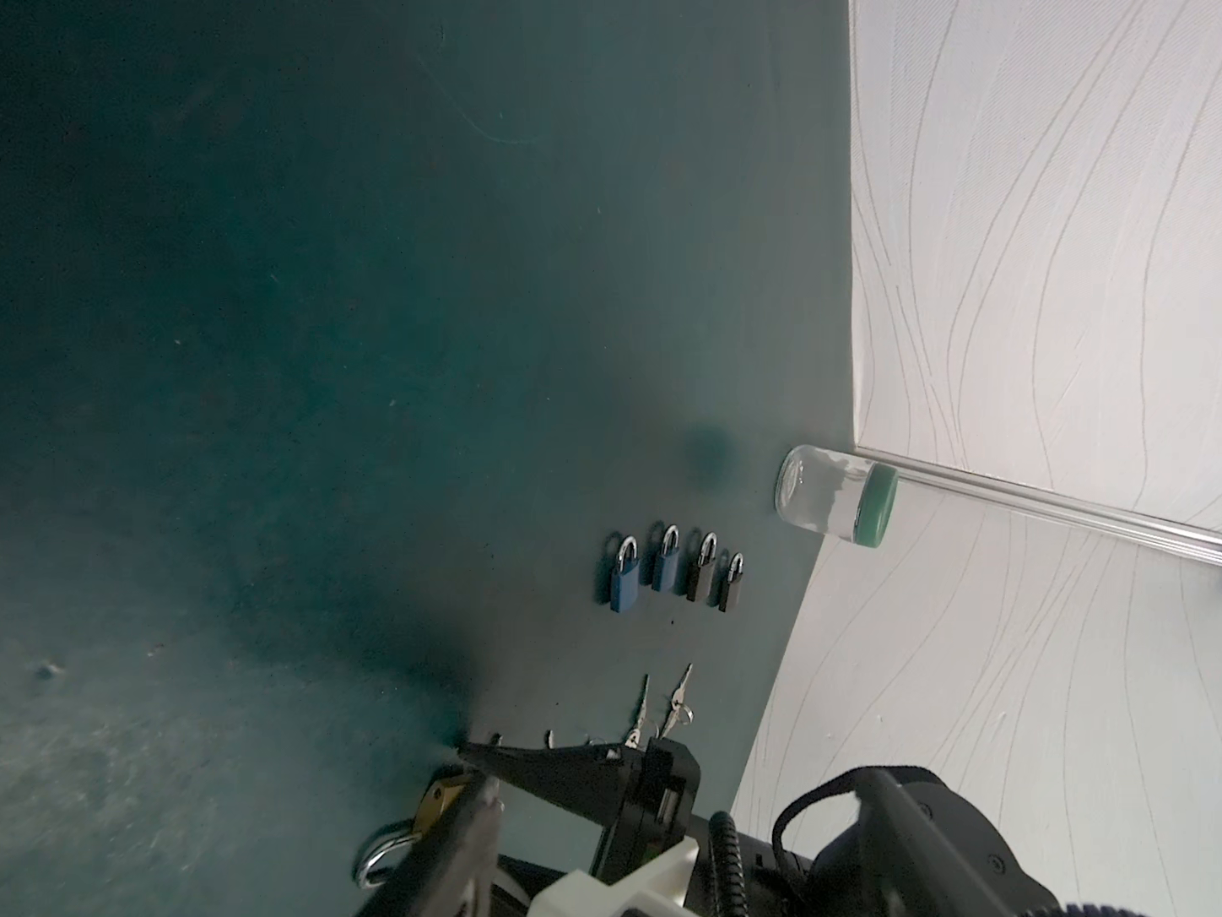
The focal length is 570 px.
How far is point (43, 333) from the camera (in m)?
0.12
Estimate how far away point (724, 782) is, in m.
0.72
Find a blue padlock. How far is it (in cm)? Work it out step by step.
Location: (627, 564)
Edge pixels: (622, 612), (626, 536)
Span in pixels = sqrt((626 - 622)^2 + (612 - 536)^2) = 76 px
Physical span: about 4.4 cm
Depth = focal length * physical span / span in pixels = 570 * 4.4 / 76 = 33.0 cm
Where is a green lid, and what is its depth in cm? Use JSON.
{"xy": [874, 512], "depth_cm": 56.0}
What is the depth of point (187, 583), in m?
0.15
